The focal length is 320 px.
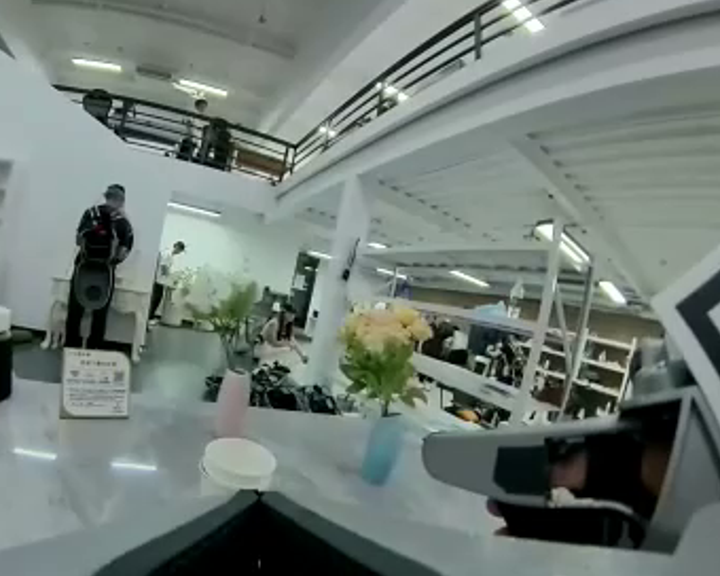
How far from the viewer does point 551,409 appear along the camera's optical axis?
1.890 metres

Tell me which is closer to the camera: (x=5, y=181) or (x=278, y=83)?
(x=5, y=181)

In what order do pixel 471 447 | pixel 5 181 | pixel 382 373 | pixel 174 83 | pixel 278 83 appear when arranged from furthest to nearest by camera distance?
1. pixel 278 83
2. pixel 174 83
3. pixel 5 181
4. pixel 382 373
5. pixel 471 447

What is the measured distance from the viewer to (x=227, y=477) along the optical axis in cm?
25.2

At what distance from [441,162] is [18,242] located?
4.079 m

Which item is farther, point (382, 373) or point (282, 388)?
point (282, 388)

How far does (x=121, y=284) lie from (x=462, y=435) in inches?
138.66

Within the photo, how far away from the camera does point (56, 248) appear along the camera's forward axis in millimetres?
2278

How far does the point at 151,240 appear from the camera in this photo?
2.998 metres

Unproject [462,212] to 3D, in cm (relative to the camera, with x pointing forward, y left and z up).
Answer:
(448.0, -139.9, 101.5)

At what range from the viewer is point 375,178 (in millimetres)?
3429

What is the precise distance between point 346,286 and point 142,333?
2.191m

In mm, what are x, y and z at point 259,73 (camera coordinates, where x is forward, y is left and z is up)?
(5713, 1727, 4376)

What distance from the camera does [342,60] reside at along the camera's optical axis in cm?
450.4

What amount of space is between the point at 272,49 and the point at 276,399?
6.506 m

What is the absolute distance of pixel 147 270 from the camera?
2.963 metres

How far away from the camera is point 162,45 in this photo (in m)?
4.624

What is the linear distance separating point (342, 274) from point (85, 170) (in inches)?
115.42

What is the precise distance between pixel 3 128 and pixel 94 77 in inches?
130.74

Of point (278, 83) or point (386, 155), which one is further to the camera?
point (278, 83)

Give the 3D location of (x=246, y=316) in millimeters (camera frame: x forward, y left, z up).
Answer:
(500, 183, -45)

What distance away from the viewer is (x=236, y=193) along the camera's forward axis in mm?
4918

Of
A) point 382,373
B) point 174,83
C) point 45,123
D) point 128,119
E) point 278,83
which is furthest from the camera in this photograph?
point 278,83
